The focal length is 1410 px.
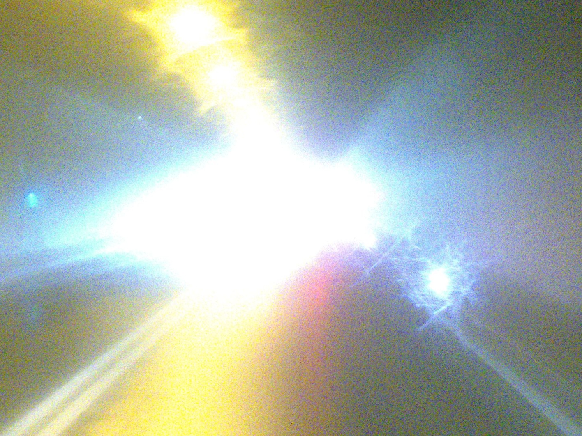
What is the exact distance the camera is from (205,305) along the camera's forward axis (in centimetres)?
2007

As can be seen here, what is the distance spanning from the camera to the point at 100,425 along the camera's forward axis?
9.54 metres

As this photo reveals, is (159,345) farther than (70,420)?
Yes

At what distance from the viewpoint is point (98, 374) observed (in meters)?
12.2

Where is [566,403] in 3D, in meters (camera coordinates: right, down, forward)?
(1.94, 1.30, 9.87)

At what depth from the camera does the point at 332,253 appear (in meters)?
37.3

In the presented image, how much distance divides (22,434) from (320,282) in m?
28.2

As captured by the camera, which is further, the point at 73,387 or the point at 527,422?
the point at 73,387

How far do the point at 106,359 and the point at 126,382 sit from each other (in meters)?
1.56

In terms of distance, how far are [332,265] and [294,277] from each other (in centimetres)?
107

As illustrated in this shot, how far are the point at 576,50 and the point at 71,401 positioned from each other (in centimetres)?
936

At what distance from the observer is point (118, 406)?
1052 centimetres

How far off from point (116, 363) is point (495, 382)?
3.71 metres

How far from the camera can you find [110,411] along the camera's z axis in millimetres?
10385

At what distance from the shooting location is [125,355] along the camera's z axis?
13667mm

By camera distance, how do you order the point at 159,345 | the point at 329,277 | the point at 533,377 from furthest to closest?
the point at 329,277 > the point at 159,345 > the point at 533,377

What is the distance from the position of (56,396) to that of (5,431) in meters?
1.16

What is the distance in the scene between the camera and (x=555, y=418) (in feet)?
32.6

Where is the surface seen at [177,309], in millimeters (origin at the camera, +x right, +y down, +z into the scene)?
(-1541, 1239, 19200)

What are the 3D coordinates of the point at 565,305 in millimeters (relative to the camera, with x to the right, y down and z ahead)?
(3317, 1050, 16931)

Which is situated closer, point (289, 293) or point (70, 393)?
point (70, 393)

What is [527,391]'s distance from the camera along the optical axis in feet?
35.8

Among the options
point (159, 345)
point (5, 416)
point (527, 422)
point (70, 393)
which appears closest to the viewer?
point (5, 416)
